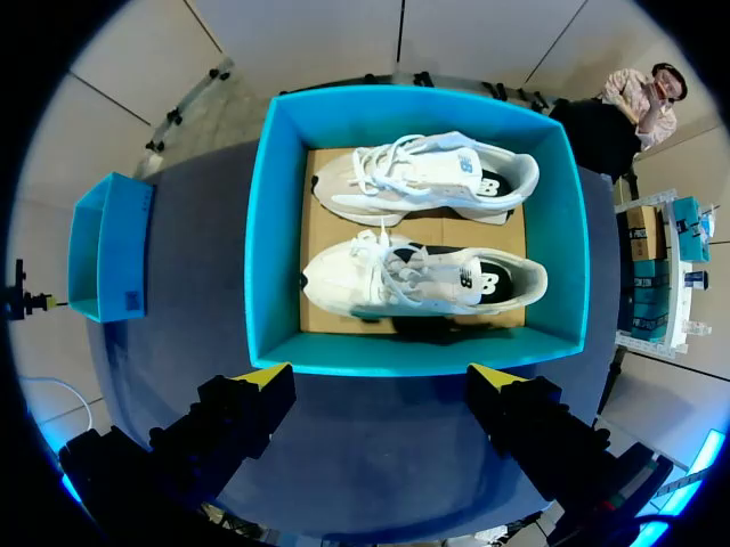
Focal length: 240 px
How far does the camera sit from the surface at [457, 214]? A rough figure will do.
34 centimeters
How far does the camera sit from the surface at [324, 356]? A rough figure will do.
23 centimeters
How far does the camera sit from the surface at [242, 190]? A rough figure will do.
34 centimeters
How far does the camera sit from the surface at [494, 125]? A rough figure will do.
24 centimeters
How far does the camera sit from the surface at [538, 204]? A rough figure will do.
29 centimeters
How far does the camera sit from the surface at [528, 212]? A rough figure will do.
32 centimeters
